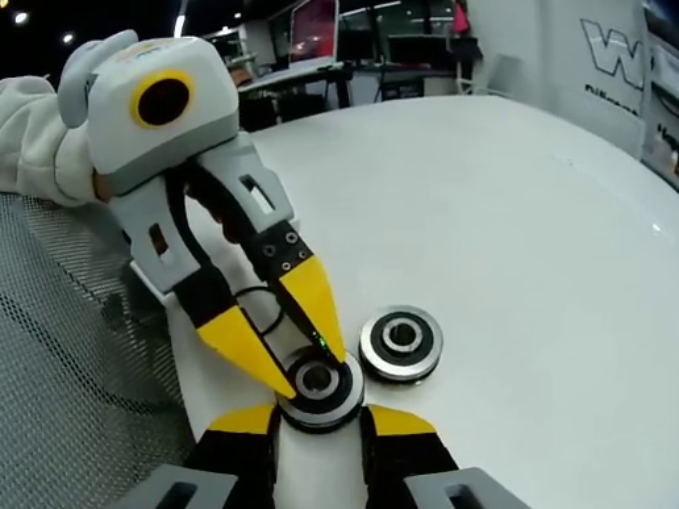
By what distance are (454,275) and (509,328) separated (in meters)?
0.054

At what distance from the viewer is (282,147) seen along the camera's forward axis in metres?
0.420

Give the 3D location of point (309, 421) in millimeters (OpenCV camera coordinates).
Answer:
(-12, 71, 103)

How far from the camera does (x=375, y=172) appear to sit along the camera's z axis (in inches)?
12.24

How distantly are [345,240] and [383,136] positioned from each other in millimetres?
276

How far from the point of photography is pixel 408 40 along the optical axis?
2.560 metres

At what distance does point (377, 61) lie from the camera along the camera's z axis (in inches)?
94.37

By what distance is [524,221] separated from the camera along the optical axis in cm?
22.4

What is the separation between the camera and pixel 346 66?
0.604 metres

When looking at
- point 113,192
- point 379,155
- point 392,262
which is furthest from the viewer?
point 379,155

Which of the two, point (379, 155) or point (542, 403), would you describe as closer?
point (542, 403)

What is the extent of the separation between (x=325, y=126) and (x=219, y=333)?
47.8 centimetres

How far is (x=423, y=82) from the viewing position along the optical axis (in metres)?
1.954

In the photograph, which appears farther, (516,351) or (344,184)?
(344,184)

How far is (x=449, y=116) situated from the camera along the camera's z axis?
52.6cm

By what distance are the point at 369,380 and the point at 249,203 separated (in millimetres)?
107

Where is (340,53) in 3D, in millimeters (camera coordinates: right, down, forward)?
(10, -490, 549)

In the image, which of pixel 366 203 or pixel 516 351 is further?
pixel 366 203

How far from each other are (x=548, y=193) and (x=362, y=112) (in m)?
0.438

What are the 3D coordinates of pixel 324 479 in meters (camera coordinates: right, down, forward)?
(-0.005, 0.100, 0.095)

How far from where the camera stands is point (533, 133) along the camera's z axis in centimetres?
46.5

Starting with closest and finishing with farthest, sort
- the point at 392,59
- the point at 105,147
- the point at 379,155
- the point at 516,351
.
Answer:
the point at 105,147 < the point at 516,351 < the point at 379,155 < the point at 392,59

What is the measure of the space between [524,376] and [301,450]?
124 mm
